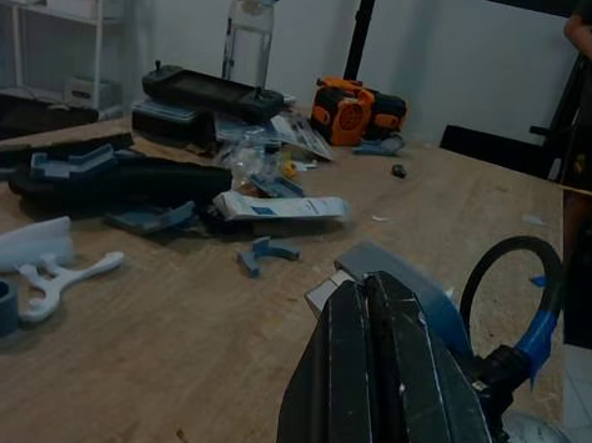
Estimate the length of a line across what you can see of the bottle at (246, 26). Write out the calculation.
True span ≈ 7.4 cm
Endpoints: (227, 23), (273, 30)
Span in the image = √((273 - 227)² + (30 - 23)²) = 47 px
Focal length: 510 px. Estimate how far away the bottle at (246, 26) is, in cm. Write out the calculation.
Distance = focal length × true span / span in the image = 510 × 7.4 / 47 = 80.3 cm
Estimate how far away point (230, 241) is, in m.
0.505
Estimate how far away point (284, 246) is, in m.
0.498
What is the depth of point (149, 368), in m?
0.331
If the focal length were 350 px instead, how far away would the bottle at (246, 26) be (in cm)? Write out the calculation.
Distance = focal length × true span / span in the image = 350 × 7.4 / 47 = 55.1 cm
